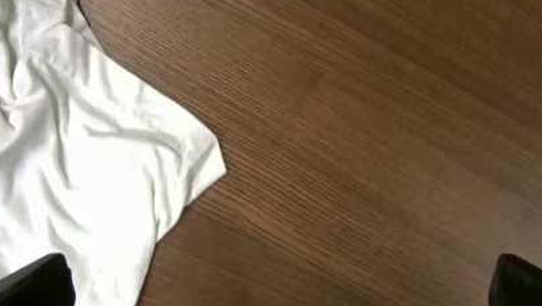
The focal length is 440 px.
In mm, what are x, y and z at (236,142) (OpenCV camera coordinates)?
(-19, -6, 248)

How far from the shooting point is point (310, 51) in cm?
25.1

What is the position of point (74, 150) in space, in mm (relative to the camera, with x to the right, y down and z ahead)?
(-103, -2, 230)

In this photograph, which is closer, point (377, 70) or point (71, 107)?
point (71, 107)

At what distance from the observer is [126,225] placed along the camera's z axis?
0.774 feet

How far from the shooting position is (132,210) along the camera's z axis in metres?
0.23

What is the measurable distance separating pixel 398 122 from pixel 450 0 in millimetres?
84

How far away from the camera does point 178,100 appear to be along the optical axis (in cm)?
24.1

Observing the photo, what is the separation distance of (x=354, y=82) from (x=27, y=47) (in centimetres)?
17.5

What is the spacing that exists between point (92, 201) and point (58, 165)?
1.01 inches

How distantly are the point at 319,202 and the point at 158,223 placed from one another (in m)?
0.09

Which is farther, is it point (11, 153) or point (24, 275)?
point (11, 153)

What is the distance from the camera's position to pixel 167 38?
23.7 centimetres

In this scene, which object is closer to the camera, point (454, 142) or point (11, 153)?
point (11, 153)

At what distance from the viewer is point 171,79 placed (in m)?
0.24

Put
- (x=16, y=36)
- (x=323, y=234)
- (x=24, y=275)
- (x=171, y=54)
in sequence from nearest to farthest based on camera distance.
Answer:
(x=24, y=275) → (x=16, y=36) → (x=171, y=54) → (x=323, y=234)

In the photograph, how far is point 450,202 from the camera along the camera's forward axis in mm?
272

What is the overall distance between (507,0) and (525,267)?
0.24 metres

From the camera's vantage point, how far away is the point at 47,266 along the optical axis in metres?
0.09

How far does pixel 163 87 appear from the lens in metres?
0.24

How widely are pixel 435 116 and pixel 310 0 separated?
10.6 centimetres

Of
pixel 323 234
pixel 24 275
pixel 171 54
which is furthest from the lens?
pixel 323 234

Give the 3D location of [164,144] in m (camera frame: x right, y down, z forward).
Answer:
(-0.057, -0.005, 0.234)
